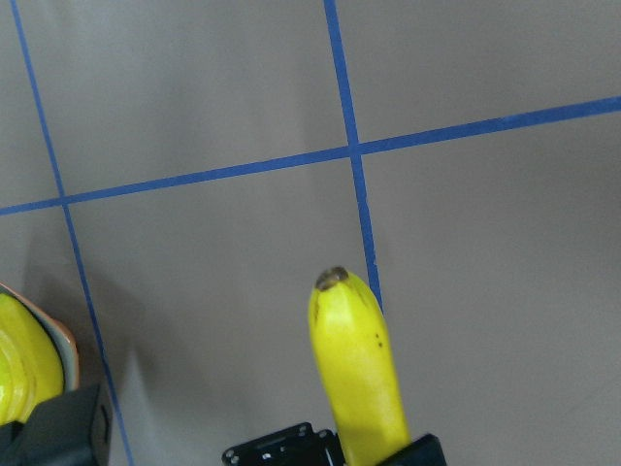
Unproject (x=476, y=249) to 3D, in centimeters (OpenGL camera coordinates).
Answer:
(13.9, -1.5, -37.4)

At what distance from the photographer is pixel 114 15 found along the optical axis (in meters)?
0.480

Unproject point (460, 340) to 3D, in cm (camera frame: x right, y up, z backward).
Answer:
(13.2, -9.6, -39.6)

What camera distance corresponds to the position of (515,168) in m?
0.348

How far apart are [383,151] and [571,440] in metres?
0.290

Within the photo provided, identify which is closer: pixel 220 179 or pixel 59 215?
pixel 220 179

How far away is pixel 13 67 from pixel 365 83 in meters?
0.471

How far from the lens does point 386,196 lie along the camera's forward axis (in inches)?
15.61

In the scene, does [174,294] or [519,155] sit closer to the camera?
[519,155]

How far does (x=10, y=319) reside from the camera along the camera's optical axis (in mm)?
546

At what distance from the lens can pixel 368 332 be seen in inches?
9.25

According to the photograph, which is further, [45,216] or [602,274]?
[45,216]

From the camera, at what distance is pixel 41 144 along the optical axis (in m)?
0.576

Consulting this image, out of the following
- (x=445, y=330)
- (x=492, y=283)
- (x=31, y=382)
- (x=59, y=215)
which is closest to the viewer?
(x=492, y=283)

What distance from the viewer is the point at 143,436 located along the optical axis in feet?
2.020

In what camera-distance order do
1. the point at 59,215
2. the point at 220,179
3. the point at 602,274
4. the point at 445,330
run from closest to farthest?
1. the point at 602,274
2. the point at 445,330
3. the point at 220,179
4. the point at 59,215

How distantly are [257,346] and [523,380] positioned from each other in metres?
0.266

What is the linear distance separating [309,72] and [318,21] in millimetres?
42

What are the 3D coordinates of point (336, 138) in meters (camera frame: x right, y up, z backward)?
(0.023, 0.084, -0.405)

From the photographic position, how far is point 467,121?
0.356 metres

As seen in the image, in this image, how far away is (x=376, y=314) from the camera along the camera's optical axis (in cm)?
24.2

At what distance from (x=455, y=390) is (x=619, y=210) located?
204 millimetres

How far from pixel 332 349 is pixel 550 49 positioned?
10.50 inches
